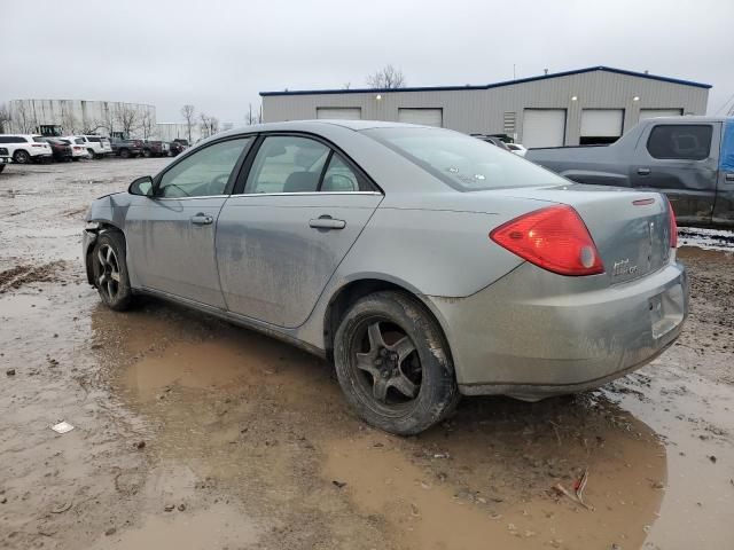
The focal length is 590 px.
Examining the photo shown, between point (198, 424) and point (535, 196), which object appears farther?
point (198, 424)

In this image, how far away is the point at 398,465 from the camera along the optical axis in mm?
2725

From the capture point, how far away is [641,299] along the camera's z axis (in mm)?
2549

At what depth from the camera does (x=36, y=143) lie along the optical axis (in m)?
31.4

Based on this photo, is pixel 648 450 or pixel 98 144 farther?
pixel 98 144

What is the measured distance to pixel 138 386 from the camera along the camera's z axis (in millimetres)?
3600

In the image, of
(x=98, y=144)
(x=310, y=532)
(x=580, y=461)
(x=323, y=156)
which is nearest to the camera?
(x=310, y=532)

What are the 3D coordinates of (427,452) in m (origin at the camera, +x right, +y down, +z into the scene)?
(0.29, 0.85, 2.83)

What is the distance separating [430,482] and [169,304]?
3.42 m

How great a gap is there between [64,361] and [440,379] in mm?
2728

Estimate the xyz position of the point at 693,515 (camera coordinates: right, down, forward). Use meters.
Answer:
(1.32, 0.97, 2.39)

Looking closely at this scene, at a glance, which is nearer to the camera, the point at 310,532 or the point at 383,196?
the point at 310,532

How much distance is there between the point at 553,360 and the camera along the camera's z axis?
7.87ft

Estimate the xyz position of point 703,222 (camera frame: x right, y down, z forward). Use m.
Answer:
(4.33, -0.67, 7.61)

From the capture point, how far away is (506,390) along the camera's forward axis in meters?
2.55

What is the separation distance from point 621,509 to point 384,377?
3.89 feet

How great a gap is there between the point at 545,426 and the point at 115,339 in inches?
123

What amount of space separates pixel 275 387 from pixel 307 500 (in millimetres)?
1161

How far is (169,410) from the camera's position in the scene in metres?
3.28

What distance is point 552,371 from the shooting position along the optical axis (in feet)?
7.95

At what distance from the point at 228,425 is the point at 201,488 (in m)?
0.57

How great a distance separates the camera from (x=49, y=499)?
2.48 metres

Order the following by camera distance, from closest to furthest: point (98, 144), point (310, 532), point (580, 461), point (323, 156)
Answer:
1. point (310, 532)
2. point (580, 461)
3. point (323, 156)
4. point (98, 144)
